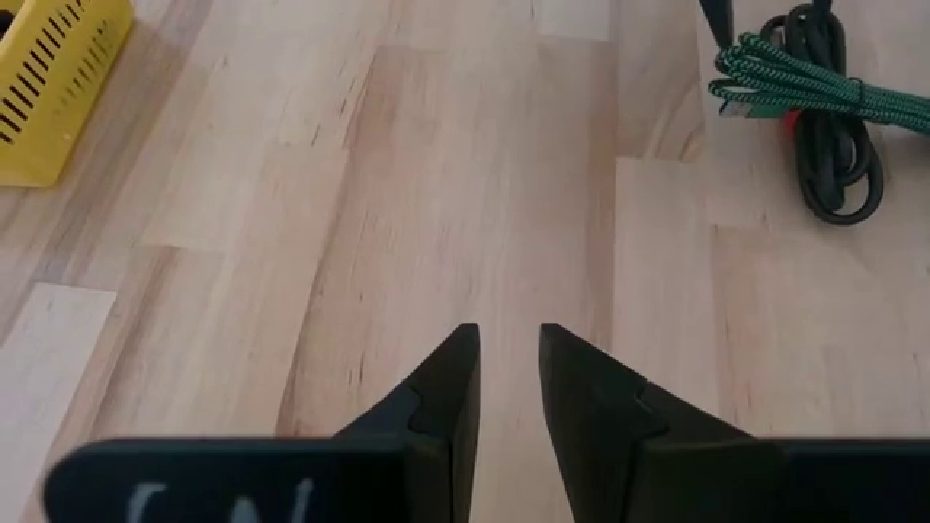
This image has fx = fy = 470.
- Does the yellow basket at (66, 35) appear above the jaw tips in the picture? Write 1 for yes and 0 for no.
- 1
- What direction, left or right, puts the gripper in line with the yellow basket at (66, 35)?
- left
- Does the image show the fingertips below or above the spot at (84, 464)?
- above
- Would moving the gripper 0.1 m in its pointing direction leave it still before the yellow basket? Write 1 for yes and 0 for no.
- 1
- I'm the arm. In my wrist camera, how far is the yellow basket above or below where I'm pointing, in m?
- up by 0.085 m
